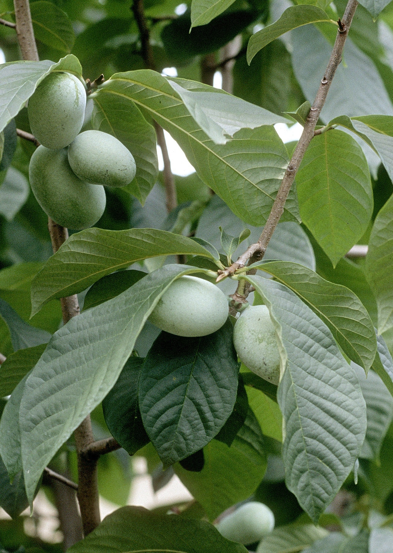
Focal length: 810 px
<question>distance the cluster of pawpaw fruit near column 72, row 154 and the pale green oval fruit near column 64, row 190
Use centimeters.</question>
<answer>It's about 4.4 centimeters.</answer>
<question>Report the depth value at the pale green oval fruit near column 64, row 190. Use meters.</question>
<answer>Depth: 0.843 meters.</answer>
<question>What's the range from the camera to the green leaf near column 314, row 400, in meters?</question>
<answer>The depth is 0.738 meters.</answer>
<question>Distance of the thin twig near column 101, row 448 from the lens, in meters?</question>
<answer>About 0.925 meters.</answer>
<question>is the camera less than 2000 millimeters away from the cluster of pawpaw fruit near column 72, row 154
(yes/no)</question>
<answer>Yes</answer>
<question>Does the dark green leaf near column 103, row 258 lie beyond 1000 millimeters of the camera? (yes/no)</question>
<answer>No</answer>
